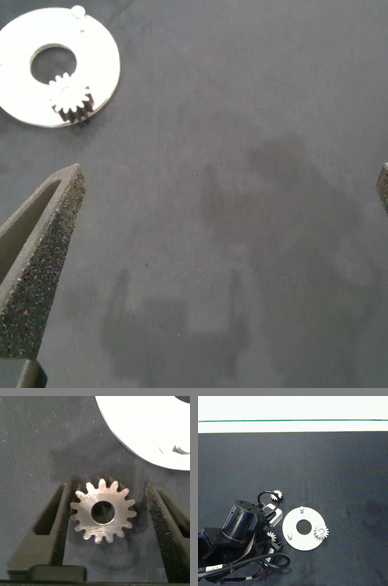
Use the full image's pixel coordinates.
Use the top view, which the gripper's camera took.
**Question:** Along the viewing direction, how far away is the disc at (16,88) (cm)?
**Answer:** 39.0 cm

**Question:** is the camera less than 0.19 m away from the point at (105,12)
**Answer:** No

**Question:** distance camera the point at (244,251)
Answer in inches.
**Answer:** 14.6 in

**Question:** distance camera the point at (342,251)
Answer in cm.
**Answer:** 37.7 cm

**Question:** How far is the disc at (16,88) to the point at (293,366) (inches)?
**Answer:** 15.2 in

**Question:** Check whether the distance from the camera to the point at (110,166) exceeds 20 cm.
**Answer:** Yes

